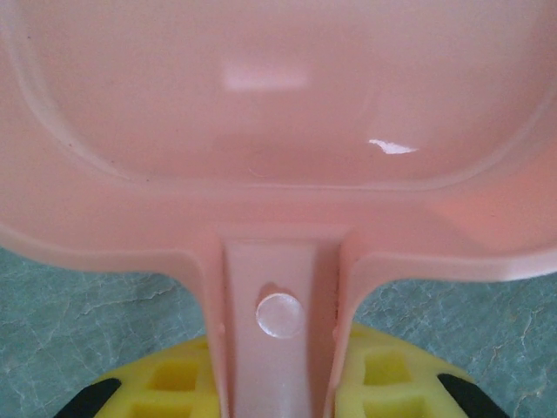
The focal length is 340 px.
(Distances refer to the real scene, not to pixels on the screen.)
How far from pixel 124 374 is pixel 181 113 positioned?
57 mm

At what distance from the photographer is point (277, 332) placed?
6.3 centimetres

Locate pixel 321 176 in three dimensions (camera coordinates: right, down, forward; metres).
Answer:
(0.011, -0.008, 0.081)

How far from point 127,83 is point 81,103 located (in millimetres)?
12

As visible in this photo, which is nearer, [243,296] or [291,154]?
[243,296]

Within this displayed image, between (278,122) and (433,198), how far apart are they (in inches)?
1.55

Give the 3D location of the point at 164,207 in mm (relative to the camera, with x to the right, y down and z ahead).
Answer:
(-24, 0, 74)

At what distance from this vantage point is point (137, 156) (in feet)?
0.275

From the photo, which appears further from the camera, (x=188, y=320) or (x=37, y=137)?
(x=188, y=320)

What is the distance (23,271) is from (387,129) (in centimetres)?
29.1

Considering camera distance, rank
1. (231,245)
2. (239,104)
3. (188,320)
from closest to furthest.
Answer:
(231,245) < (239,104) < (188,320)

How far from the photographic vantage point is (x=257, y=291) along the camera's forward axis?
6.1cm

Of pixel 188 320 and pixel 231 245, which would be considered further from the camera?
pixel 188 320

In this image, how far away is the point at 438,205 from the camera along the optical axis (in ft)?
0.239

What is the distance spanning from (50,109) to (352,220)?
74 millimetres

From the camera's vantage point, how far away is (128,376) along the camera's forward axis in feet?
0.207

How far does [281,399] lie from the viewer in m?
0.067

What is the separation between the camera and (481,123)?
0.255 feet

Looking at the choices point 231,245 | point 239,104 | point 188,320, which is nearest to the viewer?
point 231,245

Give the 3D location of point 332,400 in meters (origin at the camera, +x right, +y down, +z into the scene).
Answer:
(0.011, 0.035, 0.063)

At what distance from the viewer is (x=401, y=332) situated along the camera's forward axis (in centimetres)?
35.9

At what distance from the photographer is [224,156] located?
0.273ft
